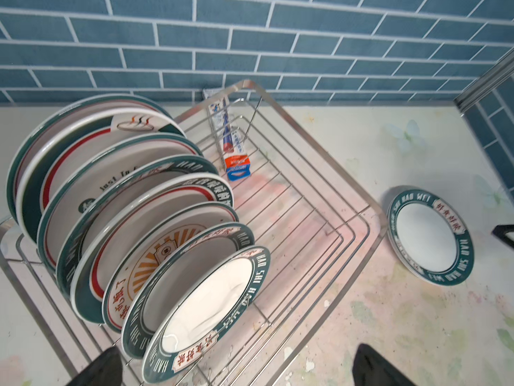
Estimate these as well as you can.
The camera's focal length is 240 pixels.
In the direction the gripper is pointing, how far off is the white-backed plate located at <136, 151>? 16.2 cm
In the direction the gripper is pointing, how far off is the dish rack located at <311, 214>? 34.5 cm
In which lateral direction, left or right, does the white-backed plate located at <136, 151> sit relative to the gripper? left
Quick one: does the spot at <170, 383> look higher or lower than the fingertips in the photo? lower
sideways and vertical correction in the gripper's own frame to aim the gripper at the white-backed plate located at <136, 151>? left by 9.0 cm, then up by 4.1 cm
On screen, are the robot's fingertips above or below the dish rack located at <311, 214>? below
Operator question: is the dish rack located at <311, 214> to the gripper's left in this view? nope
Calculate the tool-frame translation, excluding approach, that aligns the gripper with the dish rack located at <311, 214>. right by 15.1 cm, then down by 10.9 cm
